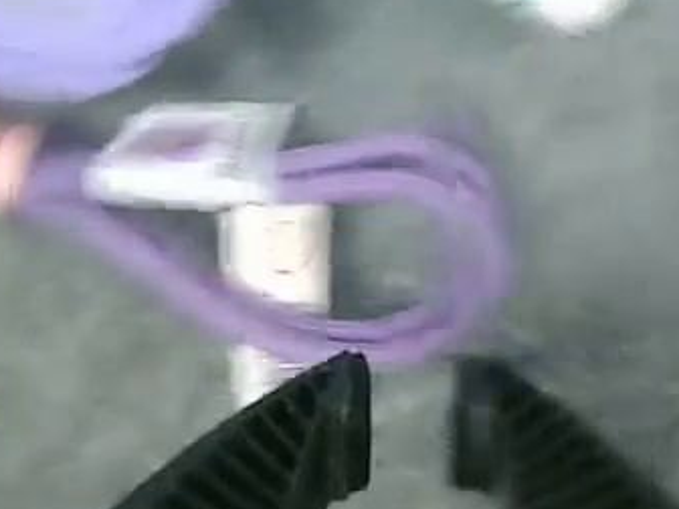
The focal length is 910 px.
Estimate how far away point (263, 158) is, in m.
0.18
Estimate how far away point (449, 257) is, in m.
0.20
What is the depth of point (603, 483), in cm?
10.2
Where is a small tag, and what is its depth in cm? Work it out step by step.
Pixel: (178, 156)
Edge pixels: (98, 156), (275, 156)
Size in the image = 275 - 98 = 177 px
Real size ≈ 3.4 cm
Distance from the camera = focal length * real size / size in the image = 910 * 3.4 / 177 = 17.5 cm
